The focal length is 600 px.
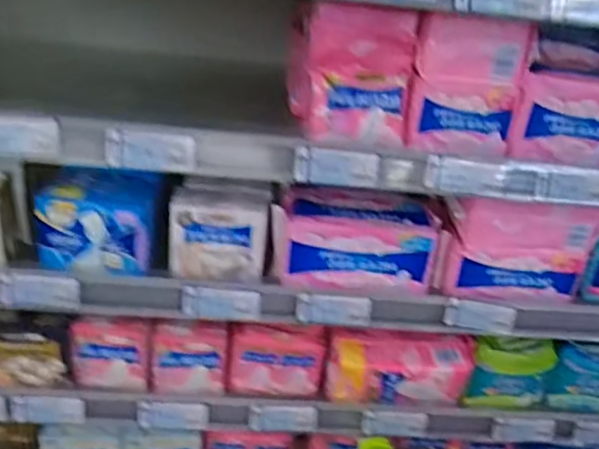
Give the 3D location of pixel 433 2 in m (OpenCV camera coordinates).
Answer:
(0.131, -0.217, 0.588)

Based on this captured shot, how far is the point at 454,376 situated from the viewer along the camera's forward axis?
839mm

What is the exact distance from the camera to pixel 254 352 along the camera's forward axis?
33.42 inches

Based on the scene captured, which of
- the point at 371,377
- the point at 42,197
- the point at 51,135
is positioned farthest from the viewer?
the point at 371,377

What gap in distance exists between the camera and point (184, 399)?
86.6 centimetres

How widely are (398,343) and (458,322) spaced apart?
0.342ft

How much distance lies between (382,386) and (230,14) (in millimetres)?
610

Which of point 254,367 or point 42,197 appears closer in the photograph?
point 42,197

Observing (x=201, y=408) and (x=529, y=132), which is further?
(x=201, y=408)

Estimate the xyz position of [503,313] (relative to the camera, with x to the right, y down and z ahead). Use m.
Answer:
(0.269, 0.118, 0.789)

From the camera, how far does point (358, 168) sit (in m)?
0.679

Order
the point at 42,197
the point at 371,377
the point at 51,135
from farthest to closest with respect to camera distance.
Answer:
the point at 371,377 → the point at 42,197 → the point at 51,135

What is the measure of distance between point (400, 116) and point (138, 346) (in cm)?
47.2

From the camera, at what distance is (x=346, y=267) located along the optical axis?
76.2 centimetres

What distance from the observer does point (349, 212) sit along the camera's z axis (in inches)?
29.87

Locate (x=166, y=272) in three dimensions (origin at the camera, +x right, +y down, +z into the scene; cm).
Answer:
(-17.1, 6.1, 78.0)

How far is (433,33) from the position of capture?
64.8 cm

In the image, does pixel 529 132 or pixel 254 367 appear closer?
pixel 529 132

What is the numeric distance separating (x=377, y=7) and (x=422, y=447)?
69.5 centimetres

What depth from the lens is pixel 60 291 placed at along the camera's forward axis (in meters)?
0.739

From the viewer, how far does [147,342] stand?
2.733 ft

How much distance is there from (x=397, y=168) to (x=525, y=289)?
0.260 metres

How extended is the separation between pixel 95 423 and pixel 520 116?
0.715 m
